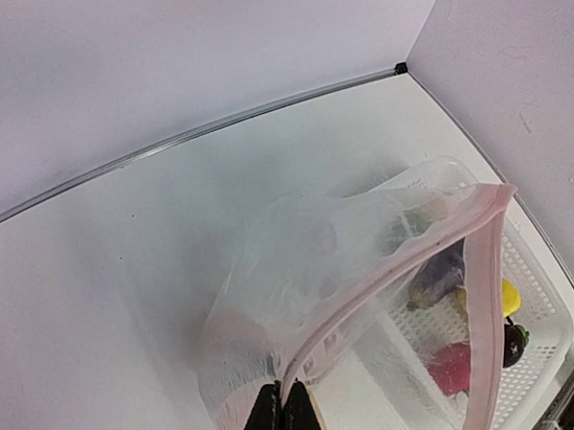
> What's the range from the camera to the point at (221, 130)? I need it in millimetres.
I'd say 575mm.
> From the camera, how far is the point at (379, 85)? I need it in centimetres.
It's about 69.7cm away.
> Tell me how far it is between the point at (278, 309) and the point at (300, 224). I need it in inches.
approx 4.9in
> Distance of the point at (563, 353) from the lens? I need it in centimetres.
The point at (563, 353) sits about 36.7cm away.
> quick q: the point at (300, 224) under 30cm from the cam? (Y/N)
N.
